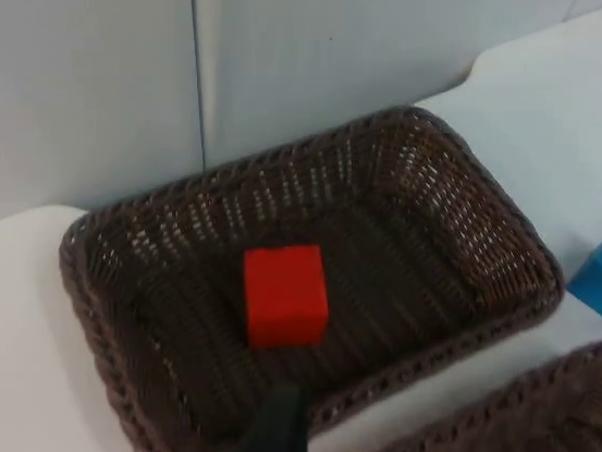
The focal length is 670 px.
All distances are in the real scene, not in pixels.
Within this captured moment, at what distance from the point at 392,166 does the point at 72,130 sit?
233 millimetres

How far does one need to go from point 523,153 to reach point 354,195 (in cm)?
17.0

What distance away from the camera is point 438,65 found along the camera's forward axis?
0.63 m

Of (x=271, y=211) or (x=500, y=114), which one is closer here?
(x=271, y=211)

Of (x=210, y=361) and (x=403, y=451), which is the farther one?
(x=210, y=361)

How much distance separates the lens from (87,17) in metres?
0.40

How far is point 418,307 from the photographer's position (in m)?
0.47

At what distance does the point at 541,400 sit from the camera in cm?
40.7

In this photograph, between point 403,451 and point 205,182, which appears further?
point 205,182

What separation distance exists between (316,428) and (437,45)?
0.38 metres

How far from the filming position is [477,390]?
0.46 m

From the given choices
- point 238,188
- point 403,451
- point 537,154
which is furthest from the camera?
point 537,154

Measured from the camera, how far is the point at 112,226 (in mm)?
432

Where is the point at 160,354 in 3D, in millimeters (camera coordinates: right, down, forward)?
(-92, 84, 437)

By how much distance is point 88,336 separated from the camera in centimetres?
38.7

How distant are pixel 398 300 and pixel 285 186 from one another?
0.377 feet

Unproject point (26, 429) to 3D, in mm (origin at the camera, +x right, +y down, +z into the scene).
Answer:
(-172, 128, 423)

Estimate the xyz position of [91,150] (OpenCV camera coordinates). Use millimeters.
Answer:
(-151, -54, 492)

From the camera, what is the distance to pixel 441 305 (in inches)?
18.75

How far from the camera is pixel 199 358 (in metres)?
0.44

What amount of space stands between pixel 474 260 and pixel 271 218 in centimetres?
15.1

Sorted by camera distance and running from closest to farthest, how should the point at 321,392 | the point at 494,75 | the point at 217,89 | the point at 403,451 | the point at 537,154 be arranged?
the point at 403,451 < the point at 321,392 < the point at 217,89 < the point at 537,154 < the point at 494,75

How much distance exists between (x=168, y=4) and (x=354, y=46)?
0.17 metres
